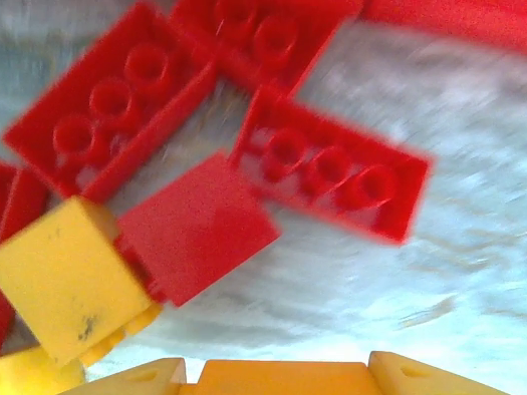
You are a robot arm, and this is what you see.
Input: What's your best estimate of how long the red lego near (140, 82) is?
Output: 62 millimeters
